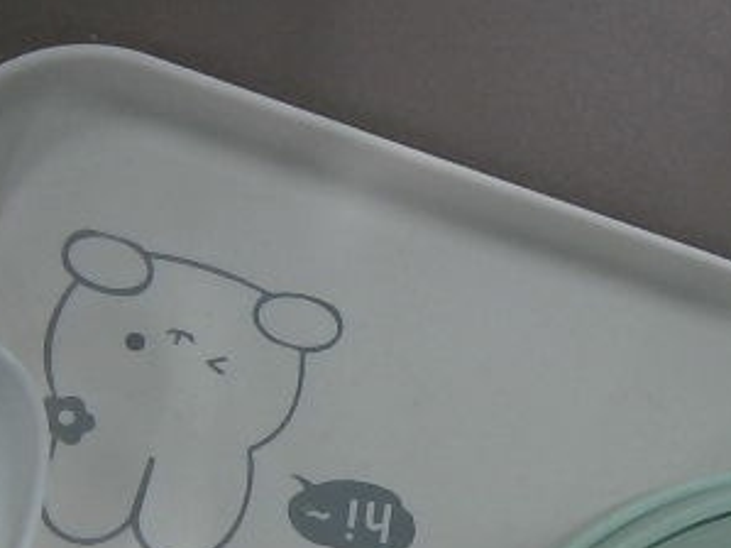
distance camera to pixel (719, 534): 23.3 cm
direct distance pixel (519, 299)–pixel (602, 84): 5.6 cm
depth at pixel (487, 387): 25.8 cm
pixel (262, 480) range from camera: 24.9 cm
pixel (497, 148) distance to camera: 26.4 cm
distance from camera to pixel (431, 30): 26.5 cm
